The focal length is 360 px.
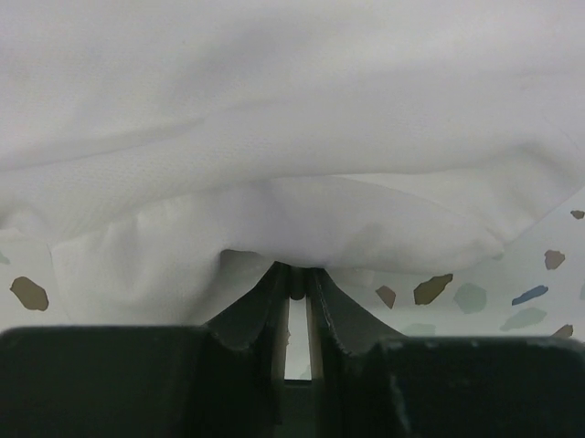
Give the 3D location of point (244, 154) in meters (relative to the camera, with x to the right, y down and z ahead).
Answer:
(-0.020, -0.025, 0.129)

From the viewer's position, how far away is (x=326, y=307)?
0.302ft

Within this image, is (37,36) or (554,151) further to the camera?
(554,151)

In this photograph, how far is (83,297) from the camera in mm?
146

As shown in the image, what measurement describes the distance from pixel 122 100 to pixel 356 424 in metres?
0.118

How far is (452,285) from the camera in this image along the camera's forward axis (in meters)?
0.157

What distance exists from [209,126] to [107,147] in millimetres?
38

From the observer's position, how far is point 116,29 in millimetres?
106

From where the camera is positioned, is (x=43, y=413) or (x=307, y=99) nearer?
(x=43, y=413)

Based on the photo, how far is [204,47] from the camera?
10.9cm

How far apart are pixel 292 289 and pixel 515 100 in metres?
0.110

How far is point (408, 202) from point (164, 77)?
9.7 centimetres

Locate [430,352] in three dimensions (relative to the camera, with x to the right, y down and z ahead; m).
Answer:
(0.012, 0.012, 0.032)

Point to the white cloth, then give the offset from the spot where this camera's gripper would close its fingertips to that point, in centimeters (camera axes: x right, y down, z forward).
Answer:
(274, 109), offset (-0.7, -5.7, -2.6)

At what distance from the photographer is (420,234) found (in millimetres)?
144

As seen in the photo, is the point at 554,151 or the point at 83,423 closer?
the point at 83,423

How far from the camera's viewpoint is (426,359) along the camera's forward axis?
3.2 centimetres

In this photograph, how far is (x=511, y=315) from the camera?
6.54 inches
